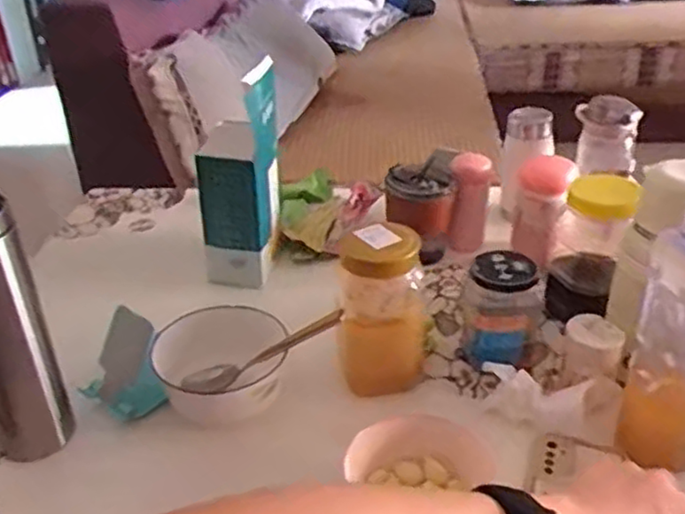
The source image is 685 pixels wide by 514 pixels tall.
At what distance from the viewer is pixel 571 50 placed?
227.9 cm

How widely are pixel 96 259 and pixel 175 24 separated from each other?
0.98 metres

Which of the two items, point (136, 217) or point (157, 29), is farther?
point (157, 29)

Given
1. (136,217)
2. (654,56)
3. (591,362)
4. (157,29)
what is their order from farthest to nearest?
(654,56) → (157,29) → (136,217) → (591,362)

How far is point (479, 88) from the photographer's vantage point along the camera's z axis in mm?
2134

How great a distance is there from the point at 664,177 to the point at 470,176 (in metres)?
0.29

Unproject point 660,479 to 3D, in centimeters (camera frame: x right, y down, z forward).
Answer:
(21.2, 14.9, 47.4)

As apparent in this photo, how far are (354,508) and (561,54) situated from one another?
2.22 meters

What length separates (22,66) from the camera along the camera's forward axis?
254.4 cm

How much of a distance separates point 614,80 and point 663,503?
2.12 m

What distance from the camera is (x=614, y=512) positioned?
45.2 cm

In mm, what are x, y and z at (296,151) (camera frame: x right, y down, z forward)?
(-112, -255, 1684)

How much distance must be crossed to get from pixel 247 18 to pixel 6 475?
4.790ft

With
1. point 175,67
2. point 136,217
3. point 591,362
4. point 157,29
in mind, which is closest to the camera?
point 591,362

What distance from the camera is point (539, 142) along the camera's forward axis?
93.6cm

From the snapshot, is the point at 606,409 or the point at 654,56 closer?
the point at 606,409

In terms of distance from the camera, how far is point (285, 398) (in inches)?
25.84

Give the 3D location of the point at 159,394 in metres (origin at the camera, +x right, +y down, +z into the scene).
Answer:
(-0.181, 0.136, 0.676)

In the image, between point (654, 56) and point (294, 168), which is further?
point (654, 56)

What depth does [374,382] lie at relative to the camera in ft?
2.21

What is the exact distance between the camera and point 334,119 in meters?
1.81

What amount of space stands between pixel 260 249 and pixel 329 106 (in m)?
1.07

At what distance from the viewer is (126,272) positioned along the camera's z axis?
923 mm
